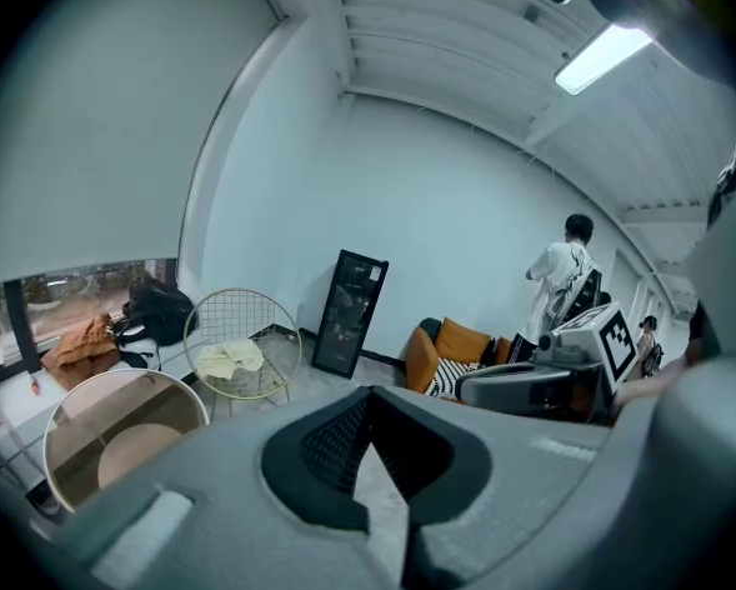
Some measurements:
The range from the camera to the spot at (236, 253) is 110 cm.
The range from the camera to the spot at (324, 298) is 189 cm.
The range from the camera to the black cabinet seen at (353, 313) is 147 cm.
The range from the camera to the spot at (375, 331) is 191 cm.
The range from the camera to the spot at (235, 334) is 131 cm.
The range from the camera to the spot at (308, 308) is 192 cm.
